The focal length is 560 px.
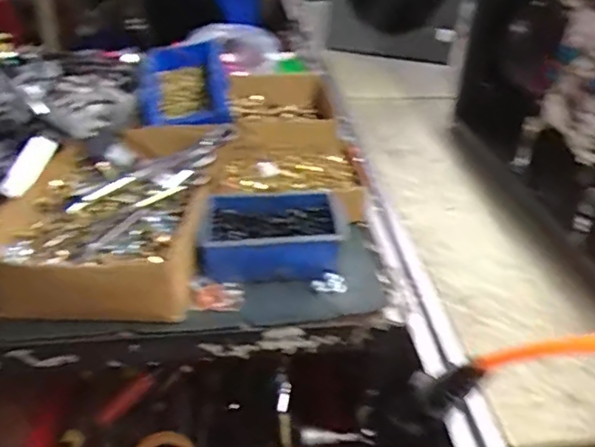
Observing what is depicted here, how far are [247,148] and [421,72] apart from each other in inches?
19.49

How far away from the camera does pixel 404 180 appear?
77.5 centimetres

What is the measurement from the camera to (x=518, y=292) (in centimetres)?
59.3

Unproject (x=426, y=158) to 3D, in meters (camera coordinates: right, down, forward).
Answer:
(0.193, -0.097, 0.837)

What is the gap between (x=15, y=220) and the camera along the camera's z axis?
53.8cm

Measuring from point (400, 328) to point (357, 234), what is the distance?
0.518 ft

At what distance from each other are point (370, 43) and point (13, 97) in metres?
0.722

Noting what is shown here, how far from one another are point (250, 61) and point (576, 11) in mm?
506

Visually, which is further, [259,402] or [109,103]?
[259,402]

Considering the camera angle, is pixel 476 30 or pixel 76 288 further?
pixel 476 30

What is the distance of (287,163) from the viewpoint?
70.5 cm

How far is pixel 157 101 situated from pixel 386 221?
336 millimetres

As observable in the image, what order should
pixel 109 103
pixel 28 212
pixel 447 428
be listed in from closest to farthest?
pixel 447 428 < pixel 28 212 < pixel 109 103

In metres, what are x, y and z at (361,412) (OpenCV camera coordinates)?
(0.067, 0.198, 0.587)

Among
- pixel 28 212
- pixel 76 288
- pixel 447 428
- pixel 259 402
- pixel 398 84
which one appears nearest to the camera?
pixel 447 428

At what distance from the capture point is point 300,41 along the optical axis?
45.43 inches

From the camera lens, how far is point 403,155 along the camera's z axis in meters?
0.842

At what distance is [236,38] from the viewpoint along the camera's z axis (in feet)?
3.069

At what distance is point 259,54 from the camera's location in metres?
0.953

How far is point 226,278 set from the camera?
556mm

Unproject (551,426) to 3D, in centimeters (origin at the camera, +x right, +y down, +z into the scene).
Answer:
(20.7, 16.5, 45.4)

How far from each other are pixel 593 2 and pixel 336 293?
0.466 meters

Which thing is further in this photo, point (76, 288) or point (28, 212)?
point (28, 212)
